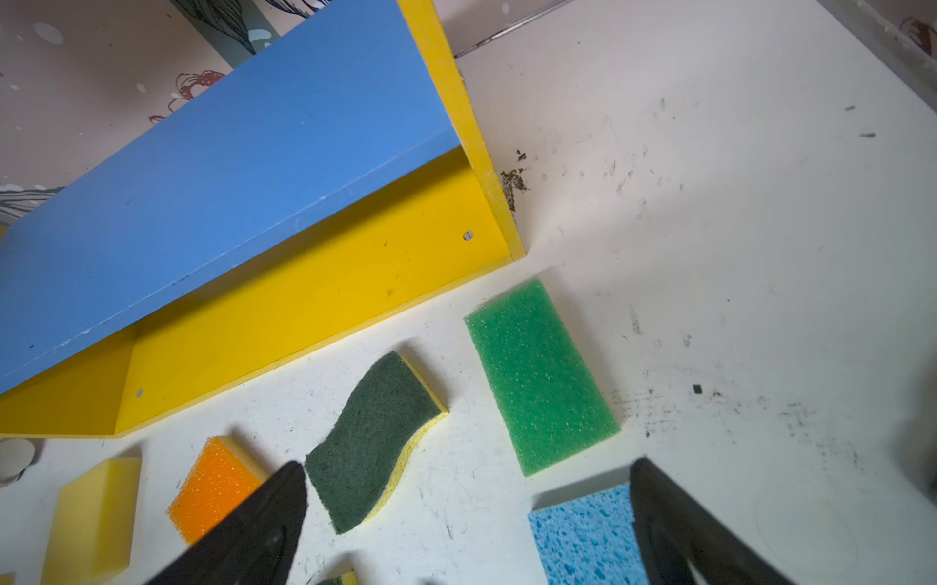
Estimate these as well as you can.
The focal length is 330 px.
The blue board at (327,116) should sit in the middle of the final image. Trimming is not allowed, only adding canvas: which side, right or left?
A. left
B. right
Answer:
A
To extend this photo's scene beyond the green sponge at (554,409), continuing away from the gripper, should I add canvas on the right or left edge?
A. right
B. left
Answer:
A
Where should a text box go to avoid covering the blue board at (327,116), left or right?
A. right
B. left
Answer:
A
